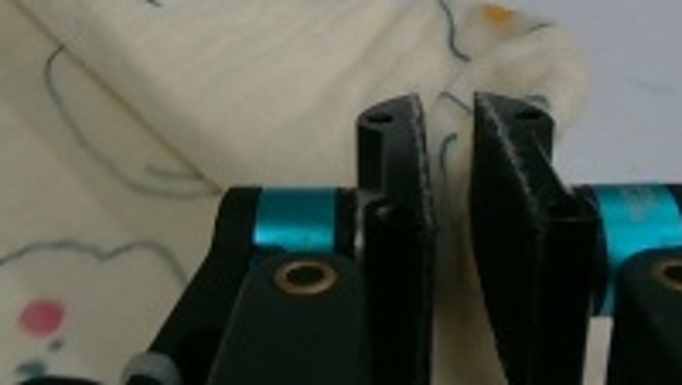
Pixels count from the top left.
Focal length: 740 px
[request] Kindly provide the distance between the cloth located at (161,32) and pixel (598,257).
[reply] 0.128 metres
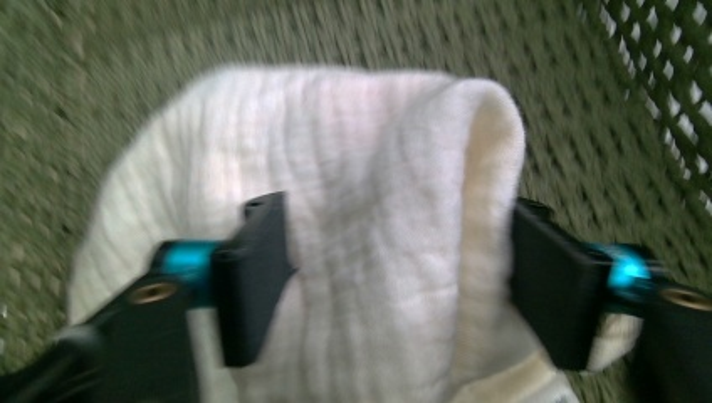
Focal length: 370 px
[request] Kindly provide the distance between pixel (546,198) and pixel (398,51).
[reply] 0.093 metres
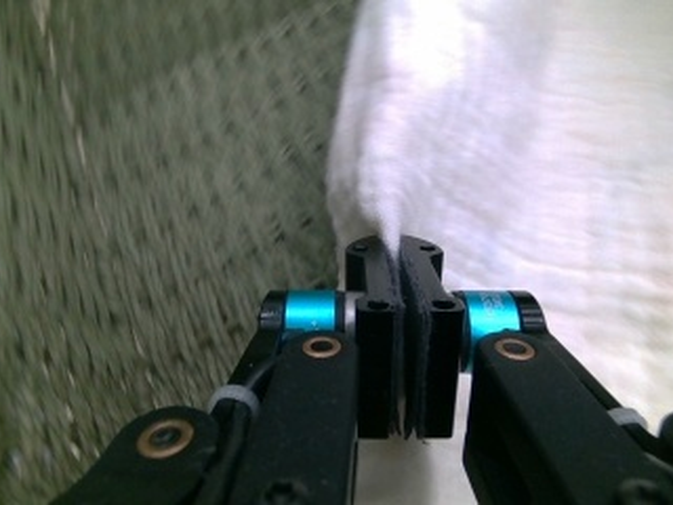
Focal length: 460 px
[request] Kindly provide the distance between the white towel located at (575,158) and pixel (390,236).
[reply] 0.079 metres
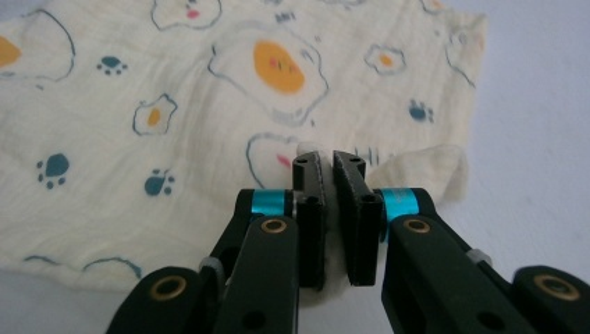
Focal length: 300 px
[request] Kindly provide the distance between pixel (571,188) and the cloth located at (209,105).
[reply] 0.209 metres
